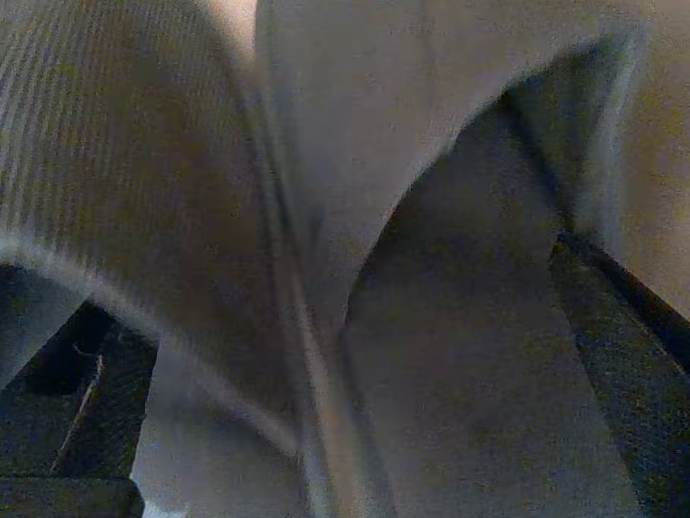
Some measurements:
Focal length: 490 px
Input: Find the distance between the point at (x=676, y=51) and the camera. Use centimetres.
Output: The point at (x=676, y=51) sits about 16.4 centimetres away.
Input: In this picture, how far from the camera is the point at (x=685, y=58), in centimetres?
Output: The depth is 16.1 centimetres.
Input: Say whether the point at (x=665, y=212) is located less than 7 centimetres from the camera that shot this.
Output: No.
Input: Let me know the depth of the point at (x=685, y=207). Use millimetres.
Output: Close to 151 millimetres.
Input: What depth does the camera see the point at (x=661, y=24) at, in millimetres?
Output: 167 millimetres.
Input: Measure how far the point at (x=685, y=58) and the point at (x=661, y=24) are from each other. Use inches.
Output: roughly 0.6 inches
